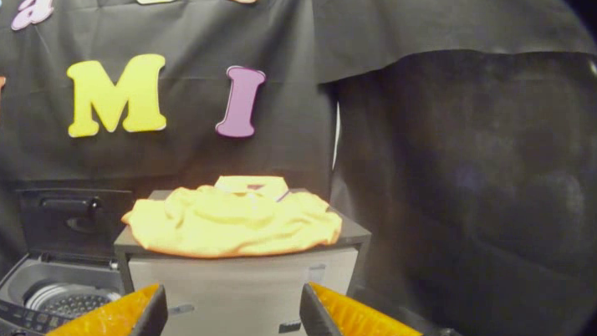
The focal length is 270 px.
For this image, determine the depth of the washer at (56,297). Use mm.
382 millimeters.
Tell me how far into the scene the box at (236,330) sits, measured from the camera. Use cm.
35.0 centimeters.
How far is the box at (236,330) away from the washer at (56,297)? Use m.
0.505 meters.
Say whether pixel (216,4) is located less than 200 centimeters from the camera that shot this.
Yes.
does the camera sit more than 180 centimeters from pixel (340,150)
No.
